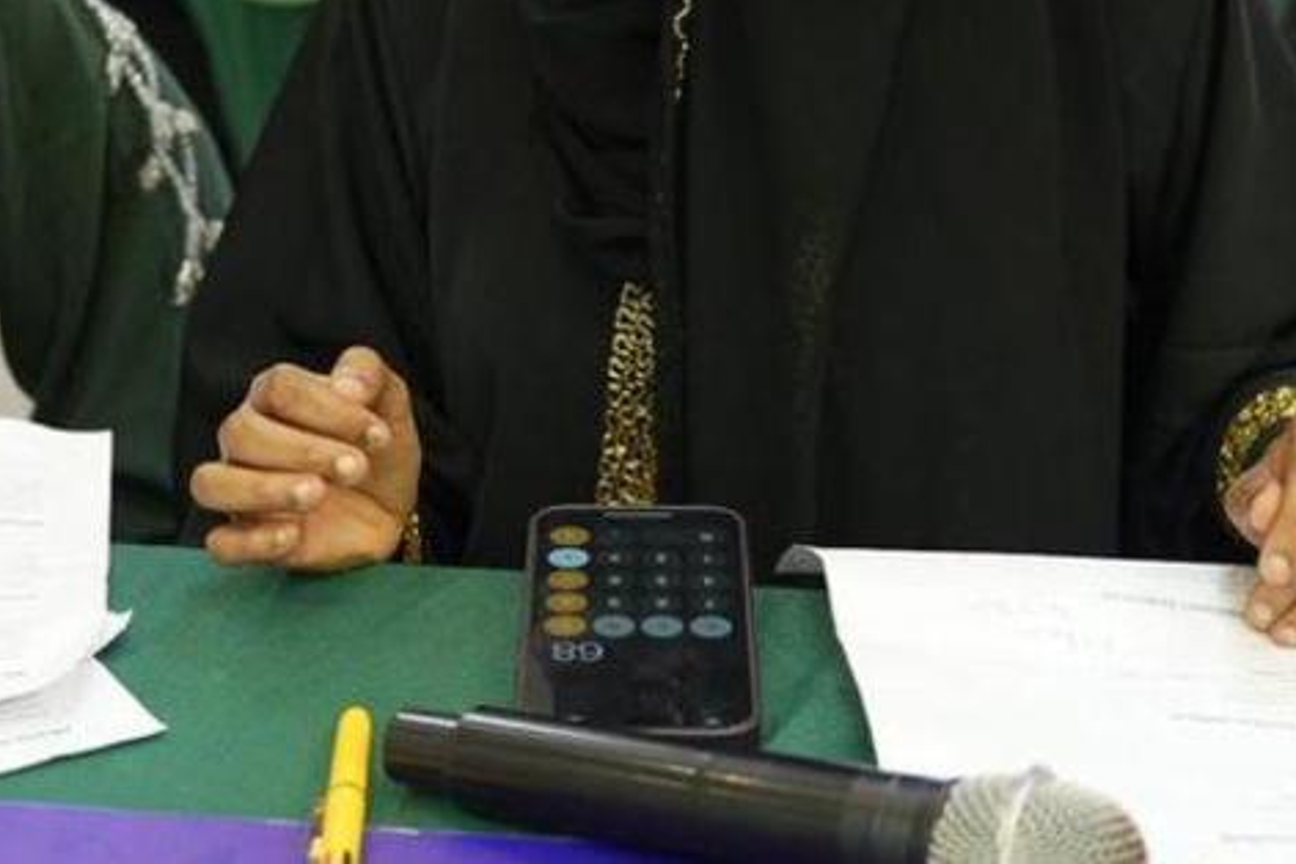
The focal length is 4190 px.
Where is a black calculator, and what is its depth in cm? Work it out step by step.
Pixel: (642, 623)
Edges: (529, 521), (760, 730)
Span in the image = √((760 - 529)² + (730 - 521)²) = 312 px
Actual span ≈ 10.5 cm
Depth = focal length × actual span / span in the image = 4190 × 10.5 / 312 = 141.0 cm
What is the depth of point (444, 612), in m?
1.464
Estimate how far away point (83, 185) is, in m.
1.906
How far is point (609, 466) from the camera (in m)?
1.664
